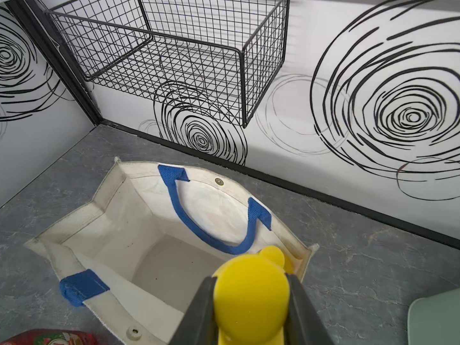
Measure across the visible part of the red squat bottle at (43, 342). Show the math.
Physical span ≈ 14.4 cm
Endpoints: (1, 342), (97, 342)
Apparent span = 97 − 1 = 96 px
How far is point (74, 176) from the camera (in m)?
0.604
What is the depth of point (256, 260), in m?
0.084
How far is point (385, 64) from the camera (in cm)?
32.1
